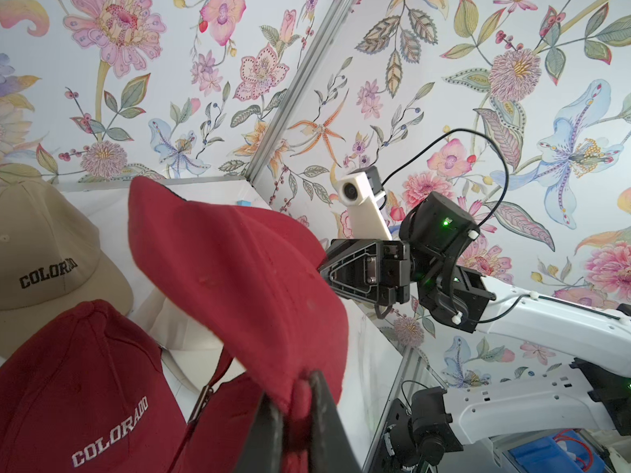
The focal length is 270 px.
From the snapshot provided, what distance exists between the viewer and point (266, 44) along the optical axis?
668mm

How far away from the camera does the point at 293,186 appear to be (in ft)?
3.04

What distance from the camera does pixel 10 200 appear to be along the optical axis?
0.31 metres

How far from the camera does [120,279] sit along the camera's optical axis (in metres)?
0.44

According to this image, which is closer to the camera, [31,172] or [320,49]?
[31,172]

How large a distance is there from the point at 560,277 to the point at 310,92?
777 millimetres

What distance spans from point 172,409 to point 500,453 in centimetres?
82.8

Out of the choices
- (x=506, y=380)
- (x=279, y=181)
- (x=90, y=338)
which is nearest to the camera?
(x=90, y=338)

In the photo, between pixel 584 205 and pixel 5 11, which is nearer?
pixel 5 11

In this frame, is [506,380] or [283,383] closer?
[283,383]

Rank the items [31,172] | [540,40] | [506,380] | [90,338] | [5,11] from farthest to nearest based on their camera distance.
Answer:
[506,380]
[540,40]
[31,172]
[5,11]
[90,338]

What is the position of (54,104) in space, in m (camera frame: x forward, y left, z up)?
(0.435, 0.447, 0.212)

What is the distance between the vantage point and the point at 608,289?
61.5 cm

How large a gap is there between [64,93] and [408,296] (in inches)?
24.34

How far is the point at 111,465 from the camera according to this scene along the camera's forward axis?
0.25 meters

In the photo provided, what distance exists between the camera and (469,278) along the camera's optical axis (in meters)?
0.39

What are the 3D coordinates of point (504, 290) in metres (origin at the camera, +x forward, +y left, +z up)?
(0.381, -0.249, -0.066)

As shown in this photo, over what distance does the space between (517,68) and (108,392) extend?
0.87 metres

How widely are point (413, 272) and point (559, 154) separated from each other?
1.639ft

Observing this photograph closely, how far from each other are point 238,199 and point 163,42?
1.326ft

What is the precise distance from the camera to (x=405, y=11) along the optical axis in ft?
2.23

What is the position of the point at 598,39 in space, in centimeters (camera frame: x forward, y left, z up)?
(54.8, -53.5, 35.1)

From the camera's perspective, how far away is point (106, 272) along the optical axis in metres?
0.43
